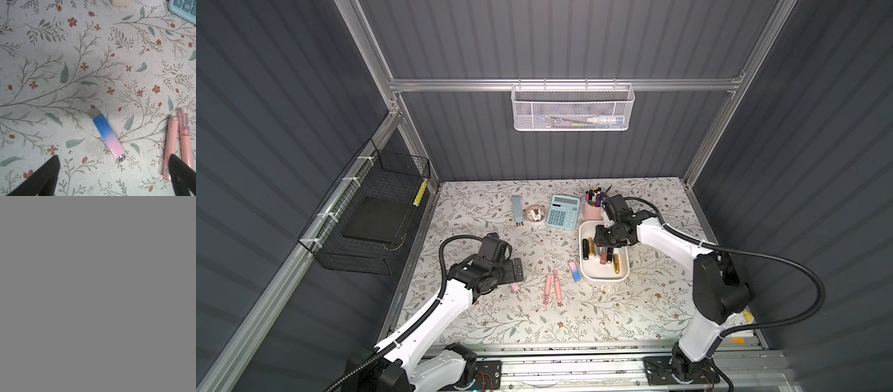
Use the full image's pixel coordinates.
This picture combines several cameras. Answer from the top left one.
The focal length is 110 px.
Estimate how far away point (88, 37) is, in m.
0.201
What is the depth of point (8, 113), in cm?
16.9
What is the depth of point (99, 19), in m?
0.208
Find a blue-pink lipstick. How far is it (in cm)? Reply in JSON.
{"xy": [108, 136], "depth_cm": 17.4}
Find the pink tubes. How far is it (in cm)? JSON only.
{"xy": [171, 140], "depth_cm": 20.1}
